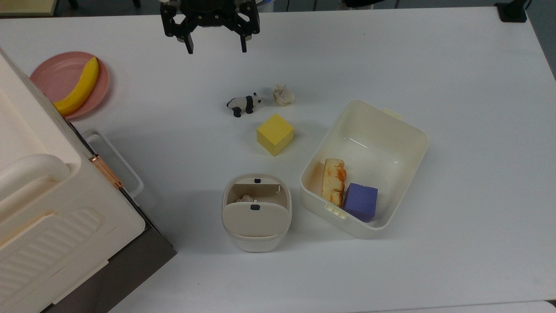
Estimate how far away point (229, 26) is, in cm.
60.3
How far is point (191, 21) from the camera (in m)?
0.594
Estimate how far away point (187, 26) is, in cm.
60.2
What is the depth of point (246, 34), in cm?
62.6
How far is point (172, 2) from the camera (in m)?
0.583
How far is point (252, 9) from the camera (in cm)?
58.3
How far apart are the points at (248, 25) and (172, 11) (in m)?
0.119
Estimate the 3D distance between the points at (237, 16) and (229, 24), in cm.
2.9
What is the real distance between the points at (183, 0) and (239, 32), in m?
0.106
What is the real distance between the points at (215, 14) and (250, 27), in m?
0.061
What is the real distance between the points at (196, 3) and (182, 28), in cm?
8.9
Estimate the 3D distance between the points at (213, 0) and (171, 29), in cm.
11.1
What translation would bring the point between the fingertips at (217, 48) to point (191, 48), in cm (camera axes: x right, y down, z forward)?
-4.3, 0.2, -0.8
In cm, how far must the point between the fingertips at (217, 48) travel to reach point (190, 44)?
4.8
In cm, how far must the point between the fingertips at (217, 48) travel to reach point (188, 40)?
5.2
